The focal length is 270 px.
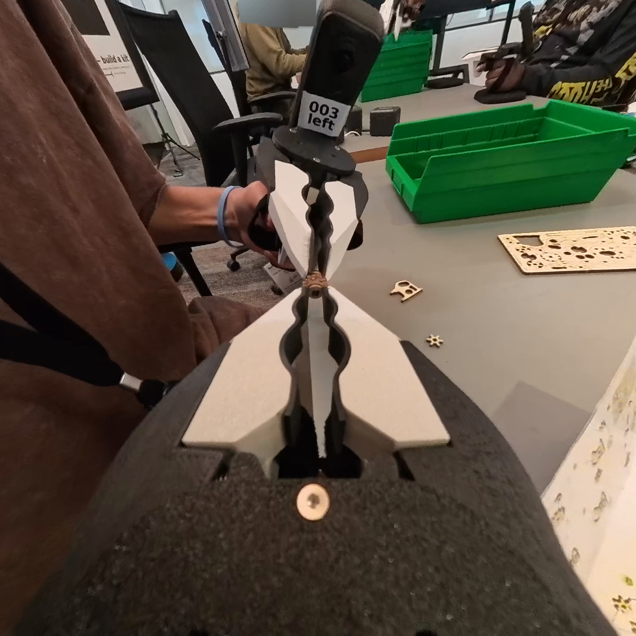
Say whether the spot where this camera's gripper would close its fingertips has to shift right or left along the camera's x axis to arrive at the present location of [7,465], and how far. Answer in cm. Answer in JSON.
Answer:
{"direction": "left", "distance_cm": 15.3}

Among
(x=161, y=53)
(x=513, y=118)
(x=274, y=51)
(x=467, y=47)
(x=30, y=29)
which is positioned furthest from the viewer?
(x=467, y=47)

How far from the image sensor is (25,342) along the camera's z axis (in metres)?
0.135

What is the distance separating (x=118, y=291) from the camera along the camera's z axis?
201 millimetres

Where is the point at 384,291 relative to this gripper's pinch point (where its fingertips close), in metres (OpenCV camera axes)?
(0.084, -0.018, 0.183)

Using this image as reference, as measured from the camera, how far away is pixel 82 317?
6.81 inches

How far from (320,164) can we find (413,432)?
0.206 meters

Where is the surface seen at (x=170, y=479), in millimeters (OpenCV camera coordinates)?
(-31, 34, 57)

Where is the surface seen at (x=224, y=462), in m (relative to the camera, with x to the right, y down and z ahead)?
(-0.021, 0.033, 0.061)

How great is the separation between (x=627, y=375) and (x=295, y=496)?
214 mm

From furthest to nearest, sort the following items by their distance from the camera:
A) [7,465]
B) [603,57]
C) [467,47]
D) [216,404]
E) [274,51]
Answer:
1. [467,47]
2. [274,51]
3. [603,57]
4. [7,465]
5. [216,404]

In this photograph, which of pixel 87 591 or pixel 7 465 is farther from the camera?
pixel 7 465

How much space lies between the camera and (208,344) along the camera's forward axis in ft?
1.123

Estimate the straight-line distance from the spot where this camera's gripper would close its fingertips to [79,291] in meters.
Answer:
0.155

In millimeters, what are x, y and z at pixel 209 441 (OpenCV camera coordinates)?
(-26, 29, 64)

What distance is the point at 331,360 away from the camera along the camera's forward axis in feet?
0.899

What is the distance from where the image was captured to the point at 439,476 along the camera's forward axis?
5.7 cm

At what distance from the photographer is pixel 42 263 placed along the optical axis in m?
0.155

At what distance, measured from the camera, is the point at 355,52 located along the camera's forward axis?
177mm

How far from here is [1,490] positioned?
0.129 m

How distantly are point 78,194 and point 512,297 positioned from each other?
40.5cm

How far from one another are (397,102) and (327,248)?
1295 mm

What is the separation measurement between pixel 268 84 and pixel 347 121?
1.401 m

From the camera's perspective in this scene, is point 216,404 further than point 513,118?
No

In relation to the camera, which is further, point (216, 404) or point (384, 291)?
point (384, 291)

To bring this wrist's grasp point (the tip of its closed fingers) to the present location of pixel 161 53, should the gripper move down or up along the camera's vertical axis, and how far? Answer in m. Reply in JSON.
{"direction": "up", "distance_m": 0.904}

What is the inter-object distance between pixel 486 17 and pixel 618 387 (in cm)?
542.5
